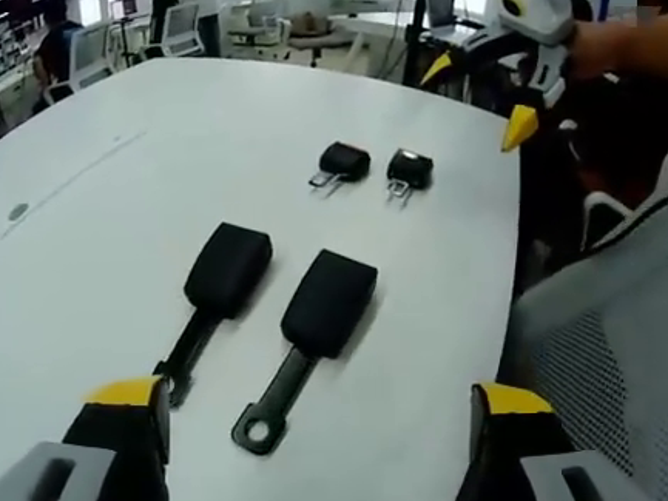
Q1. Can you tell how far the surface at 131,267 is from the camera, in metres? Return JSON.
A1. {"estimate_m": 0.253}

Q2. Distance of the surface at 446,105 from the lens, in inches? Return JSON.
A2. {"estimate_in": 22.6}

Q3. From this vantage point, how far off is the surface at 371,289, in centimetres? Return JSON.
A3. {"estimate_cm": 23.4}

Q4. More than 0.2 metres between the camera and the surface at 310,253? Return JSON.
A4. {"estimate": true}

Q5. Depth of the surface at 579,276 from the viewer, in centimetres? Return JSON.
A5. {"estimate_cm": 21.3}

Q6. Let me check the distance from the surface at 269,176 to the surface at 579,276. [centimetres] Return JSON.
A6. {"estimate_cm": 33.1}

